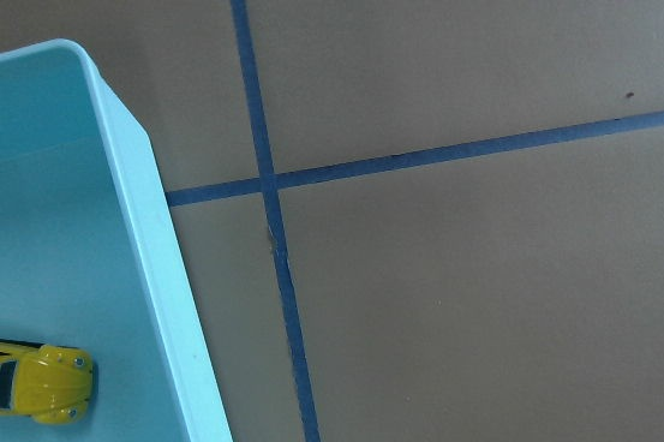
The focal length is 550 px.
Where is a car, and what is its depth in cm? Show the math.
Position in the image: (46, 383)
Edge pixels: (40, 423), (49, 344)
Size in the image = sqrt((49 - 40)^2 + (423 - 344)^2) = 80 px
Physical size ≈ 4.8 cm
Depth = focal length * physical size / size in the image = 550 * 4.8 / 80 = 33.0 cm
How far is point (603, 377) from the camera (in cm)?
38.9
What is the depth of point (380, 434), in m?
0.38
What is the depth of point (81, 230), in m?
0.36
